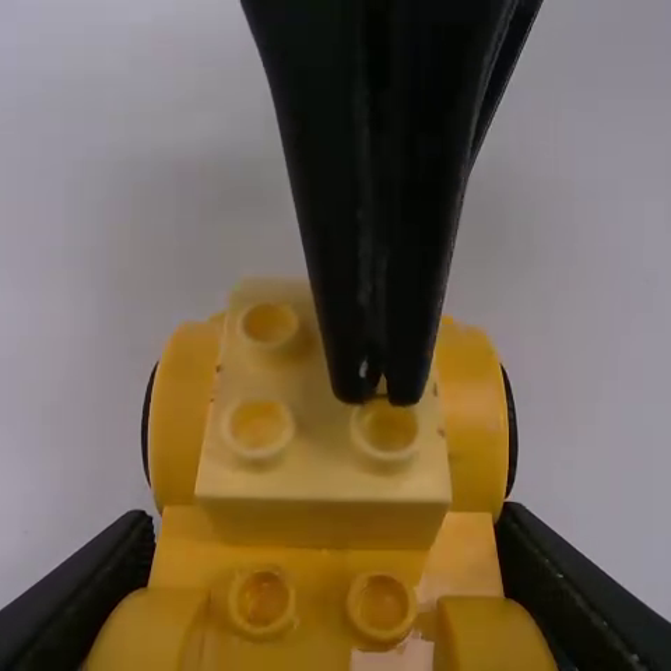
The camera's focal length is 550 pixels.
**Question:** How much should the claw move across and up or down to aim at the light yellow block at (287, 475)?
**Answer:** Left 4 mm, up 29 mm.

